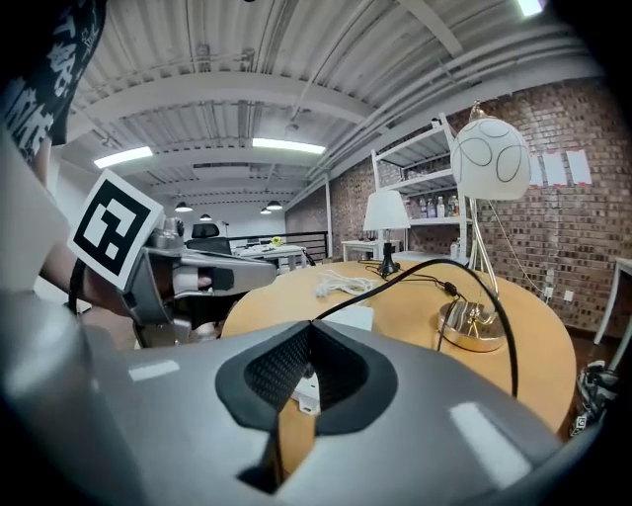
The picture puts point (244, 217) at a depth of 4.75m.
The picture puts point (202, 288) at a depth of 0.11m.
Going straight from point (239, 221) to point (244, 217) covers 0.22m.
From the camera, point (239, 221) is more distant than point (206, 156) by 2.48m.
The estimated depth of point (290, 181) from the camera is 4.37m.
